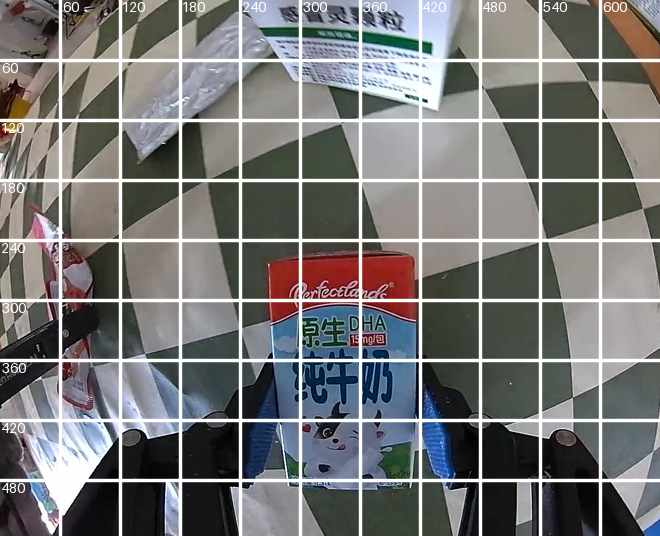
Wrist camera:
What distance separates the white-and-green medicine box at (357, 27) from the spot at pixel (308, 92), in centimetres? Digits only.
5.5
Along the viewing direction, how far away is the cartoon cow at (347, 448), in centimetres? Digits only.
9.2
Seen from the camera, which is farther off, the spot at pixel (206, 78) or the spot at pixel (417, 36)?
spot at pixel (206, 78)
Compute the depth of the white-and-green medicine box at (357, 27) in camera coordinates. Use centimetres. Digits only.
8.0
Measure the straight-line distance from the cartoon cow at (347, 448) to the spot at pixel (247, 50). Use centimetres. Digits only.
19.1
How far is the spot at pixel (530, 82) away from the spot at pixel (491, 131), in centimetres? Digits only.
4.1
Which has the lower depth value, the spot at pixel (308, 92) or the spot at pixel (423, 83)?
spot at pixel (423, 83)
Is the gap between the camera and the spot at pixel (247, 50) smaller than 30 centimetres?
Yes.
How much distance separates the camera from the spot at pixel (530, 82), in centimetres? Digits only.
10.4
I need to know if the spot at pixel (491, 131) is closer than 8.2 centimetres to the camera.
No.
